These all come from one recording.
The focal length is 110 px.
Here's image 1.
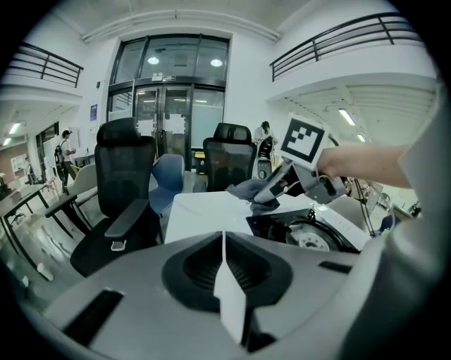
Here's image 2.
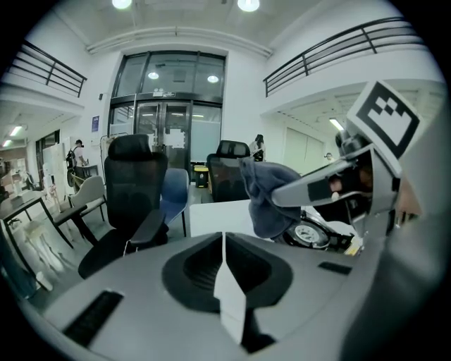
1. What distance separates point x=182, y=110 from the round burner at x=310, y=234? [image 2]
349.1 centimeters.
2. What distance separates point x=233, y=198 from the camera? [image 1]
45.4 centimeters.
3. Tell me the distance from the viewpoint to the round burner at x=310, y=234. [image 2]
22.1 centimeters.
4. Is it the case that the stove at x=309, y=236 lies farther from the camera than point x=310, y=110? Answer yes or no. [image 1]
No.
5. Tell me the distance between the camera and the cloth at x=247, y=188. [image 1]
23.5 centimeters.
